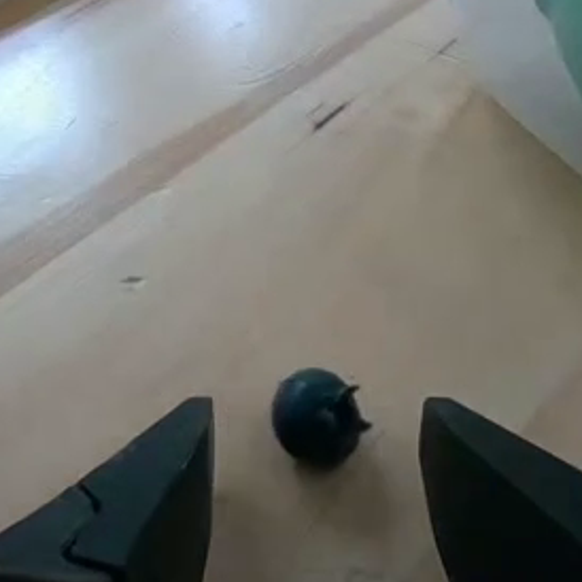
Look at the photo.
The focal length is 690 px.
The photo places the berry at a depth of 5 inches.
